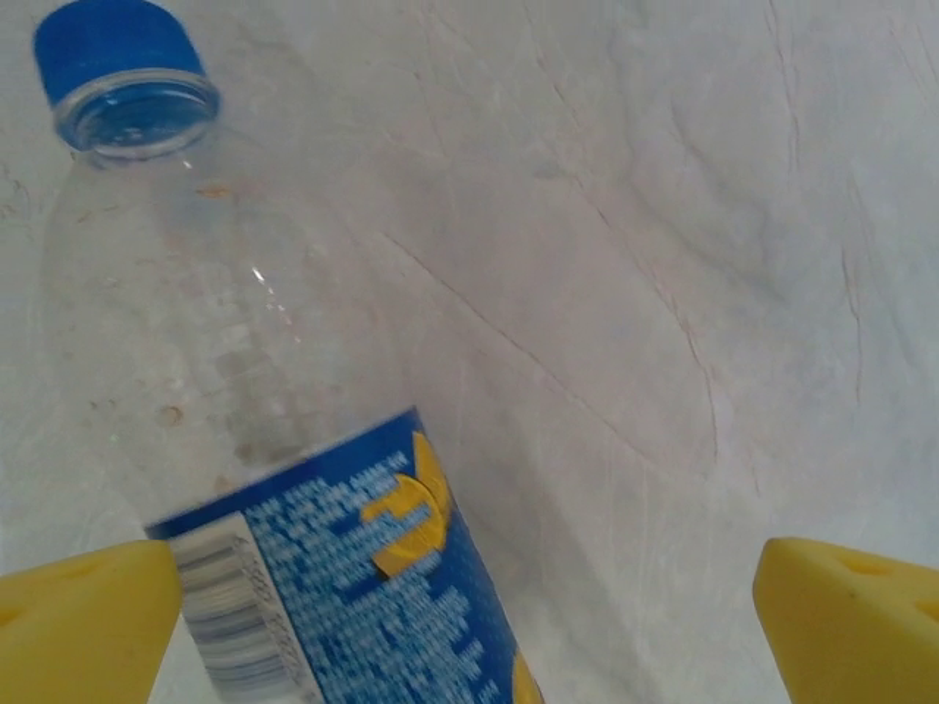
Looking at this image, is the bottle near (301, 499) to the left of the gripper? Answer: yep
Relative to the blue-and-white label near (338, 587), is the gripper positioned on the left or the right in this image? Answer: right
Will moving the gripper forward by 20 millimeters undershoot the bottle near (301, 499) at the fingertips? Answer: nope
